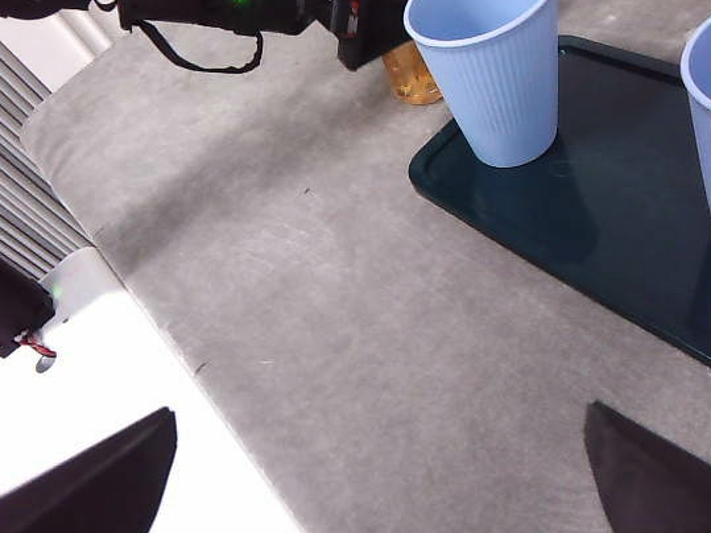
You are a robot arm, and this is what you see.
If this photo were mirrored horizontally, on which side of the cups @ (491, 65) would the gripper appear, left or right? Return JSON. -> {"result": "right"}
If a plan requires the cups @ (491, 65) to be right of the gripper in the camera view, is that requirement met? Return JSON. -> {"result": "yes"}
